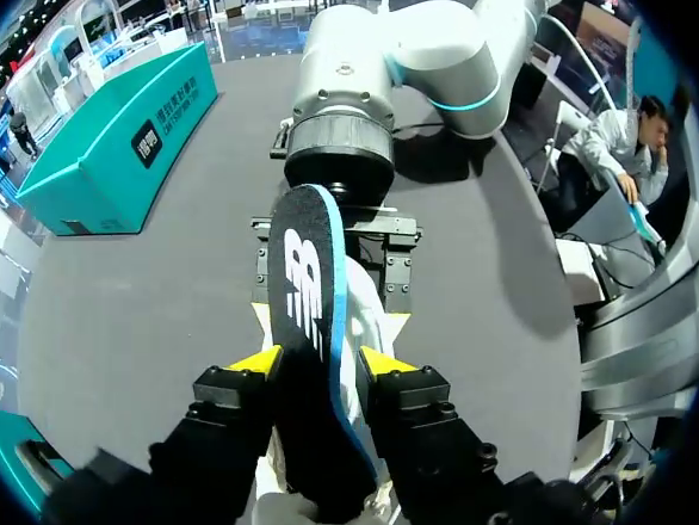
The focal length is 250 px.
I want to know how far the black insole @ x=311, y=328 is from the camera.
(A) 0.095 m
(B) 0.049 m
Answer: (A)
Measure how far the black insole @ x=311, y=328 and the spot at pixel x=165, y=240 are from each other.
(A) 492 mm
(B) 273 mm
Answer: (B)
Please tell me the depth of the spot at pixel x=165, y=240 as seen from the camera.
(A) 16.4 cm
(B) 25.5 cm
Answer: (B)
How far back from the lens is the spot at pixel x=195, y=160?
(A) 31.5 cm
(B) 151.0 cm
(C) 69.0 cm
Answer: (A)
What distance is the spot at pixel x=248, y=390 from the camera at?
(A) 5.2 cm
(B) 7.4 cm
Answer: (B)
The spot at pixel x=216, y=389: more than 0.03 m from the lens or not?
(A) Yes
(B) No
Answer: (A)
